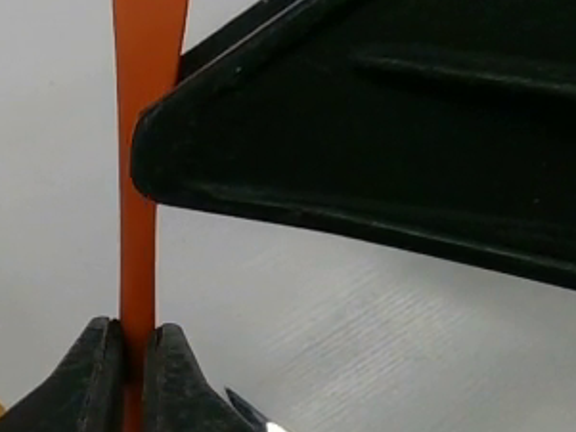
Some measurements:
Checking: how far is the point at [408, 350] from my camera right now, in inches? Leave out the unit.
16.7
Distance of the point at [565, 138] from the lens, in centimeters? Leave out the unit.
10.7
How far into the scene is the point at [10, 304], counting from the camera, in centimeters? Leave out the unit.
39.6
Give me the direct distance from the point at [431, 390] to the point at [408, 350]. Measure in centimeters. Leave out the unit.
2.4
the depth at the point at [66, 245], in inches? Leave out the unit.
16.4
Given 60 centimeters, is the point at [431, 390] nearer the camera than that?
Yep
